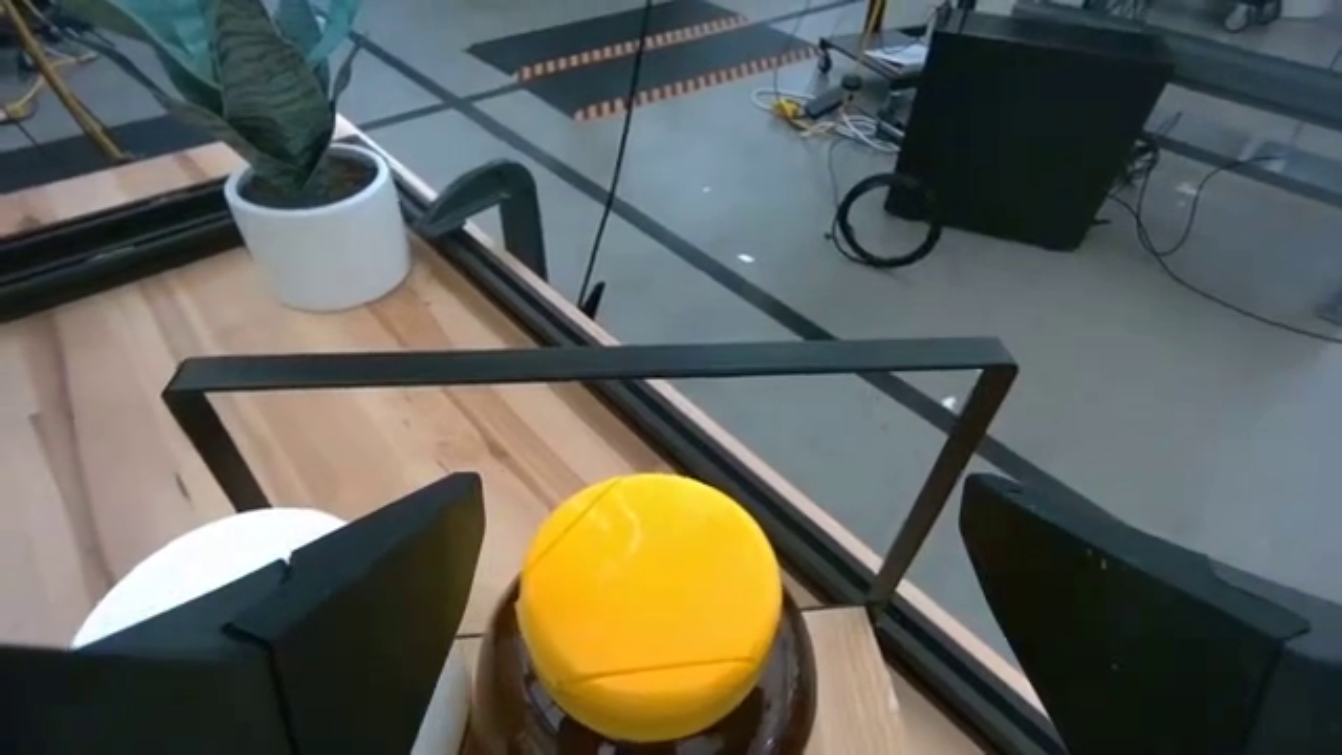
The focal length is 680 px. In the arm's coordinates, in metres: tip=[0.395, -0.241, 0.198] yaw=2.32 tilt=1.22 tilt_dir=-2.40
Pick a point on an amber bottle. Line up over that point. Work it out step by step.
Amber bottle: at (653, 577)
Where the gripper would land: (724, 558)
Offset right in the image ~ -0.013 m
Offset up in the image ~ -0.003 m
Image right, in the arm's axes = (cos(yaw), sin(yaw)) = (cos(2.32), sin(2.32)) = (-0.681, 0.732)
Image up, in the arm's axes = (-sin(yaw), cos(yaw)) = (-0.732, -0.681)
Move = offset right * image right + offset up * image up = -0.013 * (-0.681, 0.732) + (-0.003) * (-0.732, -0.681) = (0.011, -0.007) m
New position = tip + move = (0.395, -0.241) + (0.011, -0.007) = (0.406, -0.248) m
Distance to move = sqrt(0.011**2 + (-0.007)**2) = 0.013 m
Lined up already (within 0.02 m)? 0.013 < 0.02, so yes
